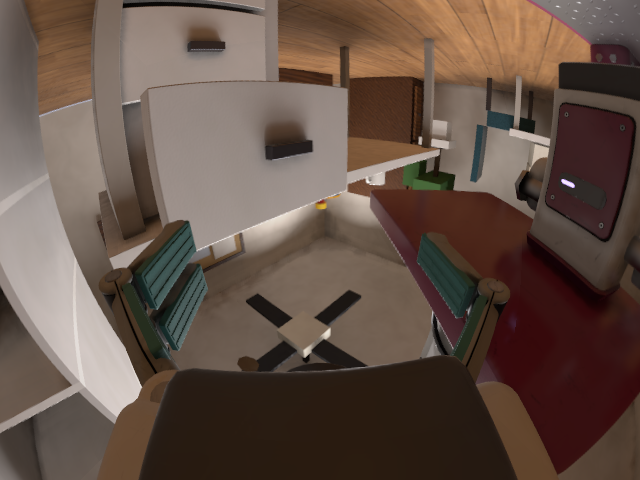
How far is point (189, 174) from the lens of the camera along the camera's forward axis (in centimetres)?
25.9

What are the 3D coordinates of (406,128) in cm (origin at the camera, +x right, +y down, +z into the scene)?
(106.5, -137.3, 284.9)

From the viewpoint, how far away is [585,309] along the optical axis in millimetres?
112

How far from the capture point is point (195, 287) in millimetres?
123

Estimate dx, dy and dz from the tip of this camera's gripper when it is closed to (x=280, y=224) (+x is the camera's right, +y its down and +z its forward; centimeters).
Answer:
(-64.3, -26.1, 405.7)

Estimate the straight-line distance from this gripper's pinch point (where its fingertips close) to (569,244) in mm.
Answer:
209

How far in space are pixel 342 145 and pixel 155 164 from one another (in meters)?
0.322

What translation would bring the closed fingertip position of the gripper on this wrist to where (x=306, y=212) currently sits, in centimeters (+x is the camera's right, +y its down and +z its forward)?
(-23.6, -49.8, 445.1)

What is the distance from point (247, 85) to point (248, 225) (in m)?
0.188

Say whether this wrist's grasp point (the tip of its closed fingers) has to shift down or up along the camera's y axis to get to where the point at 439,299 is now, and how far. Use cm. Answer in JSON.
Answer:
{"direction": "down", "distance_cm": 3.3}

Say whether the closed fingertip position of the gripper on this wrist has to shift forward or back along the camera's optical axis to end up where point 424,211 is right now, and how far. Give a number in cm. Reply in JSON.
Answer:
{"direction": "forward", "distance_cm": 13.8}

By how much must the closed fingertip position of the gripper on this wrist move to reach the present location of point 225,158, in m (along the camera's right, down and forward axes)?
(-0.109, -0.106, 0.155)

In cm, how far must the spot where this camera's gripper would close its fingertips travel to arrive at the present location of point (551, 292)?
18.2

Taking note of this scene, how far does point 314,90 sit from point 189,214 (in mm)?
261

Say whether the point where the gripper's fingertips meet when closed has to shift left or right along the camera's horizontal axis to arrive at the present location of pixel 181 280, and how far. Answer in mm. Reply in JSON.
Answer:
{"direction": "left", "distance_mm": 64}

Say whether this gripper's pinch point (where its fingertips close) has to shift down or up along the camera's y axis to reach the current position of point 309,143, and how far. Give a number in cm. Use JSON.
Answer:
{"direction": "up", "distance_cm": 15.0}

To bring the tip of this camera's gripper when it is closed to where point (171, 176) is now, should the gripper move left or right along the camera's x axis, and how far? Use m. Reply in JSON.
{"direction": "left", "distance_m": 0.156}

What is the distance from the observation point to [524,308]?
126 mm

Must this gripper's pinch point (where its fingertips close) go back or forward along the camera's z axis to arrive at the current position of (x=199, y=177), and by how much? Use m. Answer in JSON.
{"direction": "forward", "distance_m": 0.138}

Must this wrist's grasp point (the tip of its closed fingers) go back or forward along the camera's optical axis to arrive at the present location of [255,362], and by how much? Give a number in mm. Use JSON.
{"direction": "back", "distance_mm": 108}
